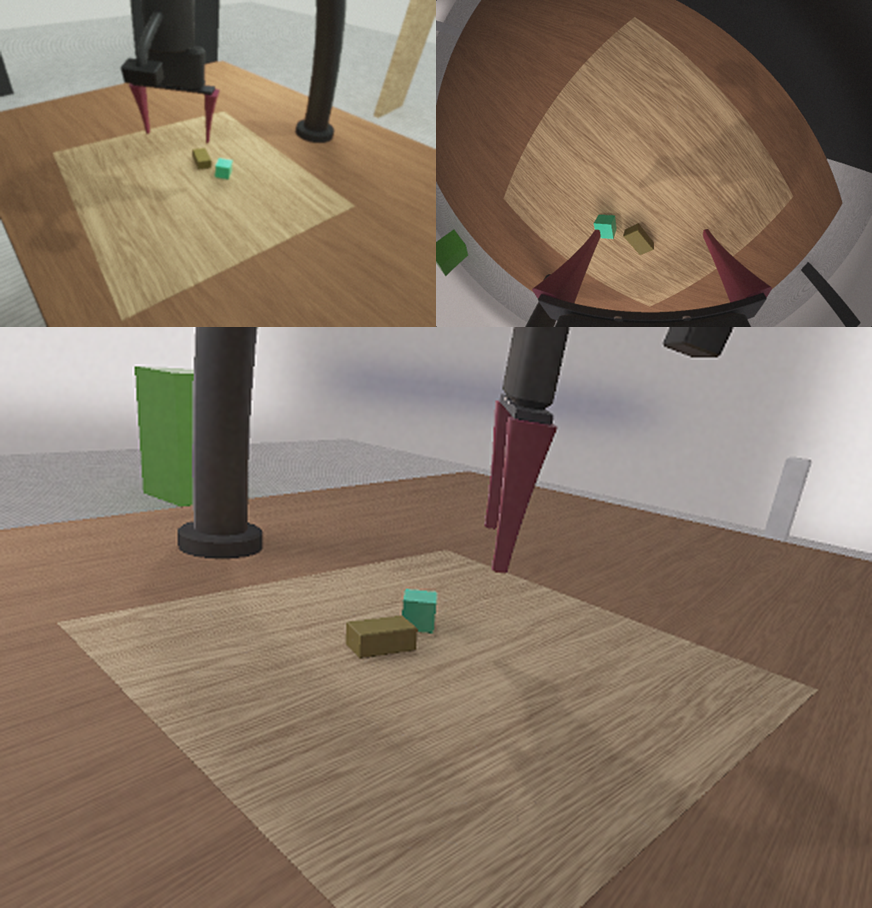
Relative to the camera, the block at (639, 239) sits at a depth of 24.9 centimetres.
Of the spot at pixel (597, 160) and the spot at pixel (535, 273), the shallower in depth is the spot at pixel (597, 160).
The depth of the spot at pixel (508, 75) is 20.4 centimetres.
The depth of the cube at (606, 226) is 23.5 centimetres.
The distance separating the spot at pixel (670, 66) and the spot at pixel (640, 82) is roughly 4.8 centimetres.
